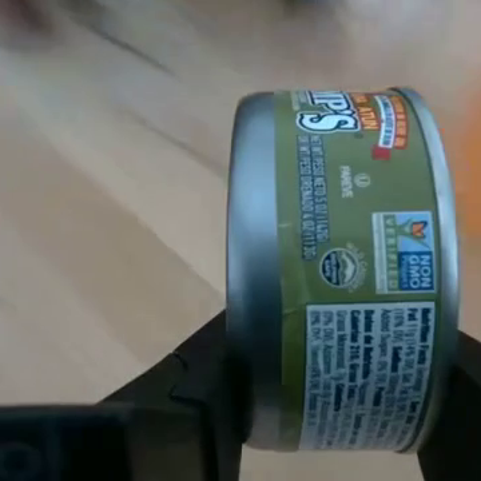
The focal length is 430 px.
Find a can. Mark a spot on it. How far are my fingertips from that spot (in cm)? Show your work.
Where the fingertips would meet: at (317, 317), depth: about 10.9 cm
Can: at (344, 238), depth: about 6.9 cm
Ahead = object depth - fingertip depth = 6.9 - 10.9 = -4.0 cm
Right of the fingertips: about 0.0 cm
Down from the fingertips: about -1.9 cm
Straight-line distance = sqrt(ahead^2 + right^2 + down^2) = sqrt((-4.0)^2 + 0.0^2 + (-1.9)^2) = 4.4 cm
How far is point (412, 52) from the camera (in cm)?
28.3
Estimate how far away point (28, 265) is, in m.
0.222
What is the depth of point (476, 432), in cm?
6.4
